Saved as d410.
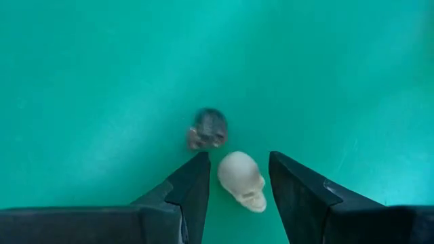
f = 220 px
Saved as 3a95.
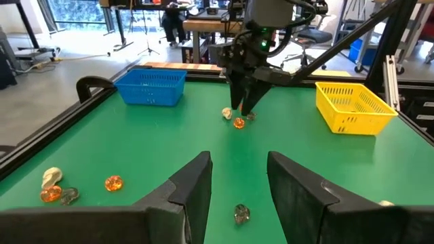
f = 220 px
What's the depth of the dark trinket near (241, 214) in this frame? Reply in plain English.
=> In this image, the depth of the dark trinket near (241, 214) is roughly 27.5cm.
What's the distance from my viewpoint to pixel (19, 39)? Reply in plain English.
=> The distance from the camera to pixel (19, 39) is 351.0cm.
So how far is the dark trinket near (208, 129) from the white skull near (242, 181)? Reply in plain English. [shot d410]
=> A straight line from the dark trinket near (208, 129) to the white skull near (242, 181) would be 3.1cm long.
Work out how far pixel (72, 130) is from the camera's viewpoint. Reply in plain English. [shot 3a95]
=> The camera sees pixel (72, 130) at a depth of 44.3cm.
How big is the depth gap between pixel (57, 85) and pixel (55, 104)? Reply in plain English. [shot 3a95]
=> The depth of pixel (57, 85) exceeds that of pixel (55, 104) by 43.7cm.
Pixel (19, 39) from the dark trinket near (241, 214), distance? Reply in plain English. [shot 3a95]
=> Between pixel (19, 39) and the dark trinket near (241, 214), the distance is 481.4cm.
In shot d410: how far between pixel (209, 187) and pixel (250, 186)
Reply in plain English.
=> The 3D distance between pixel (209, 187) and pixel (250, 186) comes to 2.0cm.
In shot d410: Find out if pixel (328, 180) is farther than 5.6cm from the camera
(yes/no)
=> Yes.
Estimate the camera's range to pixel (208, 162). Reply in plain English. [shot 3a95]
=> From where the picture was taken, pixel (208, 162) is about 9.2cm away.
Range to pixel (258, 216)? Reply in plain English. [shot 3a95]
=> The range from the camera to pixel (258, 216) is 27.6cm.
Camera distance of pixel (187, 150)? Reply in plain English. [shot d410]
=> As far as I can tell, pixel (187, 150) is 11.1cm from the camera.
